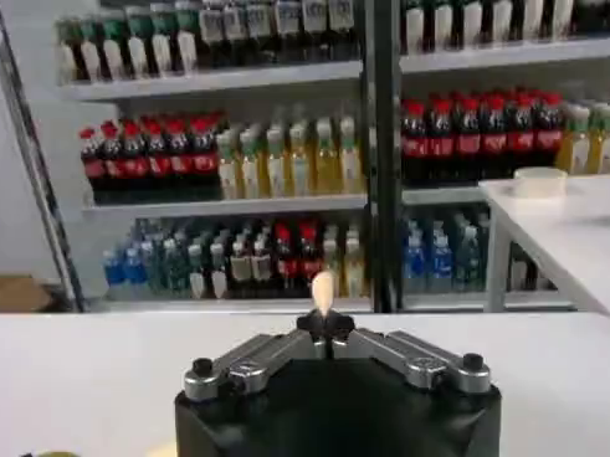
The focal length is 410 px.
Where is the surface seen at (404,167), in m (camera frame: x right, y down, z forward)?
(0.282, -0.173, 1.164)

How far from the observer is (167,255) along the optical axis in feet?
4.29

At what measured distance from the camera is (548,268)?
578 mm

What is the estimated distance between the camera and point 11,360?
43.8 centimetres

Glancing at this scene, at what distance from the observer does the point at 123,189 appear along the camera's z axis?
1.30 meters

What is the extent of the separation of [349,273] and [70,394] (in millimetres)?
952

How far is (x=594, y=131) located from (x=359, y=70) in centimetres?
65.1

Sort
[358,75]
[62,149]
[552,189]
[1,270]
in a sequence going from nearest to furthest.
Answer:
[552,189], [358,75], [62,149], [1,270]

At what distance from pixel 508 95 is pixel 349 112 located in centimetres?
51.5

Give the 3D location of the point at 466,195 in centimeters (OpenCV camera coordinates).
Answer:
(44.3, -9.0, 111.9)

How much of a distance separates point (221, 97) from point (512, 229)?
1095 millimetres

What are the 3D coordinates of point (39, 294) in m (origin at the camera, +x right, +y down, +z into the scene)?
(-1.332, 0.333, 2.068)

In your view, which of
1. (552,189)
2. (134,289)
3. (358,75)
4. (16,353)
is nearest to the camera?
(16,353)

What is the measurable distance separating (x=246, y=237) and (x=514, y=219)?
0.85m

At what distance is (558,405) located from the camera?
0.32 m

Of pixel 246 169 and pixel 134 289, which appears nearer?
pixel 246 169

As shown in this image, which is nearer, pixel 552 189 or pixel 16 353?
pixel 16 353

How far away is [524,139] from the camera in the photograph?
109.7 centimetres

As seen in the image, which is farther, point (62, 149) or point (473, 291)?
point (62, 149)

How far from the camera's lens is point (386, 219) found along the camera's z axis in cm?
110.6

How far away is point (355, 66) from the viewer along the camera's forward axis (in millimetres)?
1112

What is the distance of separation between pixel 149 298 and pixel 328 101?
906mm

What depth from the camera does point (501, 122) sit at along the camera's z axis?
110.7 centimetres
